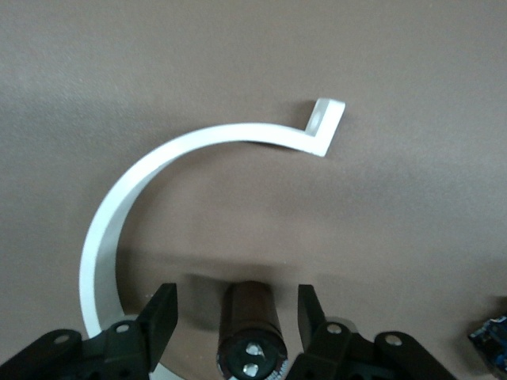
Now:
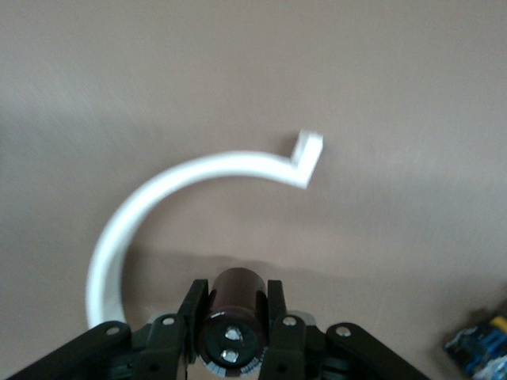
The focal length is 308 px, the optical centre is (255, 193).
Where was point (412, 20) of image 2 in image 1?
out of view
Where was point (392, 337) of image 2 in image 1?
[414, 326]
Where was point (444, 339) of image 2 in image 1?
[470, 327]
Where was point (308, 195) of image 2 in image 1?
[324, 171]
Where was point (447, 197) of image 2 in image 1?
[480, 172]
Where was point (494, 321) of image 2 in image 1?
out of view
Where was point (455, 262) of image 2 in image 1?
[485, 244]
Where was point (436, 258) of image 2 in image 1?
[464, 240]
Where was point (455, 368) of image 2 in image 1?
[482, 358]
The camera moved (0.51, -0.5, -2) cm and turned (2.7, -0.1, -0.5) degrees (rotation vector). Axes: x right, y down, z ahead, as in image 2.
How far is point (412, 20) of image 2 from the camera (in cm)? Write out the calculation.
Same point in image 1: out of view, so can't triangulate
Depth by eye ≈ 16.8 cm
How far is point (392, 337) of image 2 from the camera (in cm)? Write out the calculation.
Same point in image 1: (414, 326)
Lens distortion: small
With the camera's turn undone = (414, 326) rotated by (-2.7, 0.1, 0.5) degrees = (417, 345)
Disparity in x = 417 − 392 = 25 px
Pixels from centre = 417 − 255 = 162 px
Depth = (focal length × move right − pixels from centre × move ahead) ÷ disparity = (308 × 0.51 − 162 × (-2)) ÷ 25 = (157.08 − (-324)) ÷ 25 = 481.08 ÷ 25 = 19.2 cm
